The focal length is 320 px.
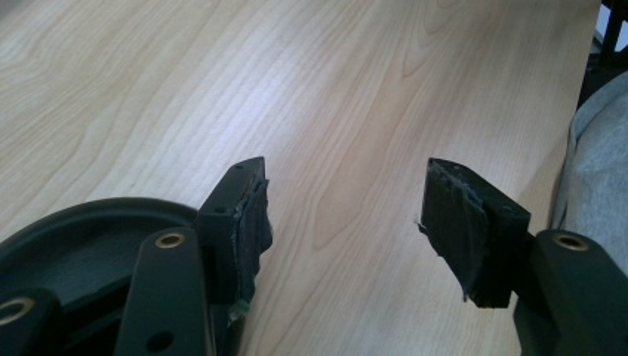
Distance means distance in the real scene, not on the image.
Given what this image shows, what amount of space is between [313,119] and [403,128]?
5.8cm

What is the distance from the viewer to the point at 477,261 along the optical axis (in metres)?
0.08

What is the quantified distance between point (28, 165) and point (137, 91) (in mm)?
60

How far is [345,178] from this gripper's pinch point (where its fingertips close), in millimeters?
69

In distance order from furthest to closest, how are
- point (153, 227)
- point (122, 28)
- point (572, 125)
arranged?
point (572, 125), point (122, 28), point (153, 227)

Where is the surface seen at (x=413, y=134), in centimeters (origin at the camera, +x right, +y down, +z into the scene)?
(6.3, -2.7, 20.0)

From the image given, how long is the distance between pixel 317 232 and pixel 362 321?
1.94 inches

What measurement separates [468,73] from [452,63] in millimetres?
14

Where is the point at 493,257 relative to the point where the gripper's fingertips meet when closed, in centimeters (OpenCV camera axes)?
(3.1, 1.2, -3.9)

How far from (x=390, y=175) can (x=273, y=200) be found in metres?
0.07

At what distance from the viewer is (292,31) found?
0.20 meters

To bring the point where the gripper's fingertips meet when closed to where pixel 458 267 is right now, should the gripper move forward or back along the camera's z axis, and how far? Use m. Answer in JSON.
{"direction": "back", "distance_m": 0.027}

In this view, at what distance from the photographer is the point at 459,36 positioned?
23.6 centimetres

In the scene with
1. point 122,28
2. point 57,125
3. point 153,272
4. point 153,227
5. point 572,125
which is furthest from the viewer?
point 572,125

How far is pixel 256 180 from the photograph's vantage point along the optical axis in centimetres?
9.3

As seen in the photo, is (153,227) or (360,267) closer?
(153,227)

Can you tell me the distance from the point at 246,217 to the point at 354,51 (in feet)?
0.54

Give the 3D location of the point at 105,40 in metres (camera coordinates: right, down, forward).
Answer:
(-0.114, -0.075, 0.175)

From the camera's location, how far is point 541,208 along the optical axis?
8.10 inches

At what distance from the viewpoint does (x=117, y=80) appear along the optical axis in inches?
6.67

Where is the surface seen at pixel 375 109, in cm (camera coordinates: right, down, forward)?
(3.9, -4.2, 20.0)

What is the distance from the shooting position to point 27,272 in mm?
122

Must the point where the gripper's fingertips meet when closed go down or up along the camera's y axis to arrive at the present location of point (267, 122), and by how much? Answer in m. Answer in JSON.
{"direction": "up", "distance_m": 0.038}

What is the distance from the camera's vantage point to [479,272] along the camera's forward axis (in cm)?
7.6

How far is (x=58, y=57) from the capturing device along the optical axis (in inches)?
6.56

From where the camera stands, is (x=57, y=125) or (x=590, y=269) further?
(x=57, y=125)
